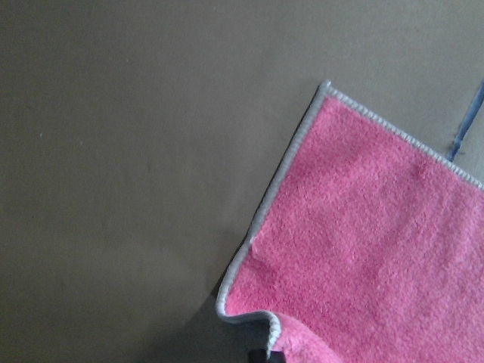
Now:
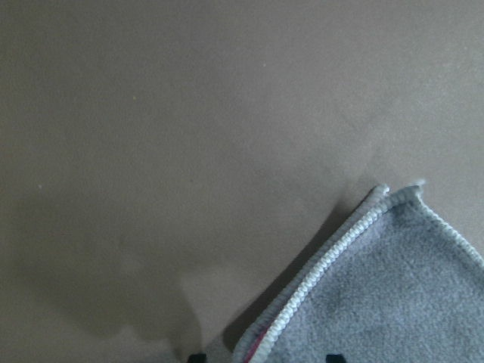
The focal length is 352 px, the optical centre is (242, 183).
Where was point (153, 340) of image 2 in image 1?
[193, 231]
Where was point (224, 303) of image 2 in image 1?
[235, 193]
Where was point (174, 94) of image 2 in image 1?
[154, 50]
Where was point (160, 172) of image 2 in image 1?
[162, 110]
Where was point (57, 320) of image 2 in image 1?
[122, 233]
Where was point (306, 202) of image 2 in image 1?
[274, 105]
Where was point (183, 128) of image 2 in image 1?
[168, 74]
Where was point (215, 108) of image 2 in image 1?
[187, 52]
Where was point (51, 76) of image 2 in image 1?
[62, 60]
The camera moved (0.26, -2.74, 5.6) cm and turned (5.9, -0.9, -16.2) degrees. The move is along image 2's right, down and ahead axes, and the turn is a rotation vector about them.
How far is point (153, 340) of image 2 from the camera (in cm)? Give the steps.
In image 1: (193, 231)
Lens distortion: small
With the camera's turn undone = (193, 231) rotated by (-5.9, 0.9, 16.2) degrees = (181, 253)
Disparity in y = 253 - 340 = -87 px
Pixels from centre = 253 - 183 = 70 px
Depth = (focal length · move down - pixels from centre · move ahead) / disparity = (352 · (-2.74) - 70 · 5.6) / (-87) = (-964.48 - 392) / (-87) = -1356.48 / (-87) = 15.6 cm
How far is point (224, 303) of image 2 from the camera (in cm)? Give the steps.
In image 1: (235, 193)
Lens distortion: small
With the camera's turn undone = (235, 193) rotated by (-5.9, 0.9, 16.2) degrees = (233, 227)
Disparity in y = 227 - 303 = -76 px
Pixels from centre = 227 - 183 = 44 px
Depth = (focal length · move down - pixels from centre · move ahead) / disparity = (352 · (-2.74) - 44 · 5.6) / (-76) = (-964.48 - 246.4) / (-76) = -1210.88 / (-76) = 15.9 cm
